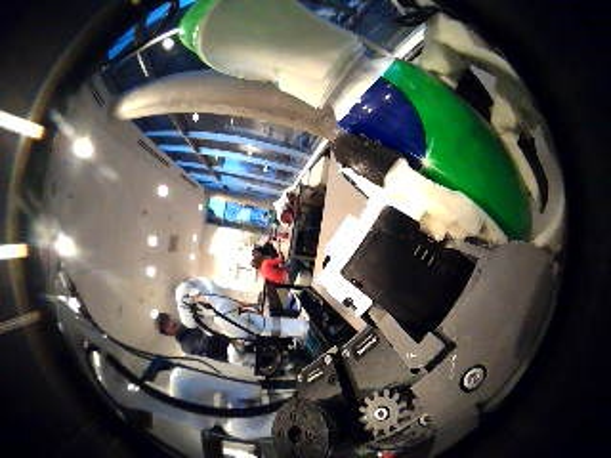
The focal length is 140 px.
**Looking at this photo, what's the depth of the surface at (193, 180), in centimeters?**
440.7 cm.

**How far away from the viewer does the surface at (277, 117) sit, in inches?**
53.2 in.

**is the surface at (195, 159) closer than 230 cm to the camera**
No.

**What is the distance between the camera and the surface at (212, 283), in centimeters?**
57.8 cm.

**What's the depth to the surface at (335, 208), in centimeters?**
73.1 cm.

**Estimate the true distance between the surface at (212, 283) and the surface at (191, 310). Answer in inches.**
7.1 in.

